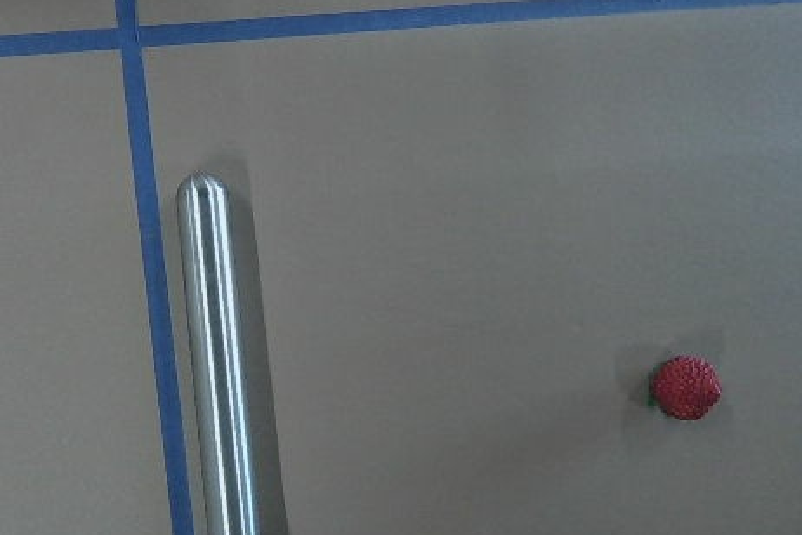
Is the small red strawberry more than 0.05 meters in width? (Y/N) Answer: N.
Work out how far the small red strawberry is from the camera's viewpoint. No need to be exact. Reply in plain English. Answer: Relative to the camera, the small red strawberry sits at a depth of 0.39 meters.
